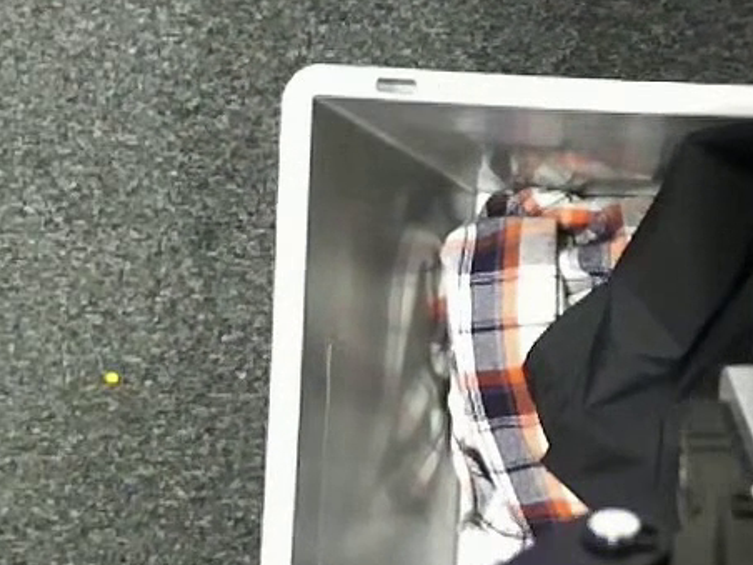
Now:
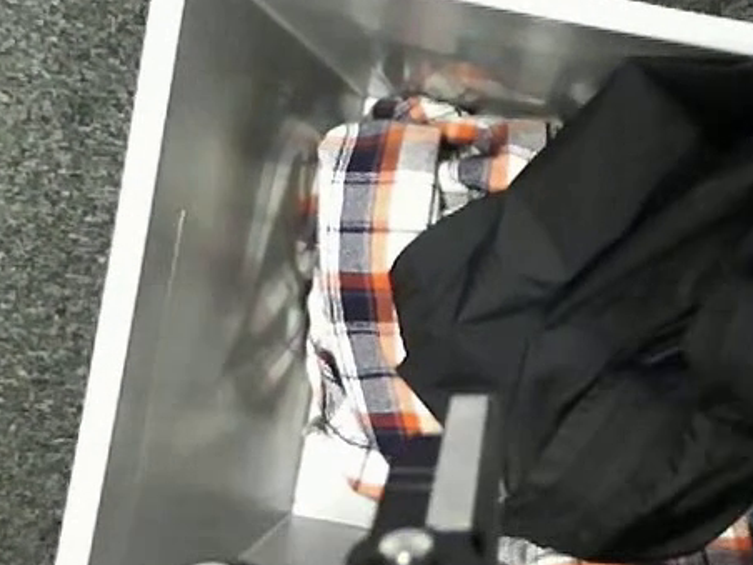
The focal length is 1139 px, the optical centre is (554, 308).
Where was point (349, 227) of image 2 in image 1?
[480, 327]
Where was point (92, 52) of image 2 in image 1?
[210, 180]
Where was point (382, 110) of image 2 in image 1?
[495, 206]
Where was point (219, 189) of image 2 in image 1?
[354, 307]
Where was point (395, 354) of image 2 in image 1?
[538, 445]
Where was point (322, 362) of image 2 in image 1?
[468, 459]
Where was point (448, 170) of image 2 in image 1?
[569, 259]
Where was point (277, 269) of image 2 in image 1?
[415, 374]
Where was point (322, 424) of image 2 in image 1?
[475, 518]
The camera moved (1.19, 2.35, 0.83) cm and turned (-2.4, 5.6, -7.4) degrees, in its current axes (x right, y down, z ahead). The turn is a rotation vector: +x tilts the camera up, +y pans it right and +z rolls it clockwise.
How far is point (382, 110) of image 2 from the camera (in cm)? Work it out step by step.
In image 1: (495, 206)
Lens distortion: small
With the camera's turn undone = (495, 206) rotated by (2.4, -5.6, 7.4) degrees = (399, 142)
Shift in y = 142 - 110 = 32 px
Pixels from centre = 142 - 308 = -166 px
Depth = (focal length * move down - pixels from centre * move ahead) / shift = (1139 * 2.35 - (-166) * 0.83) / 32 = (2676.65 - (-137.78)) / 32 = 2814.43 / 32 = 88.0 cm
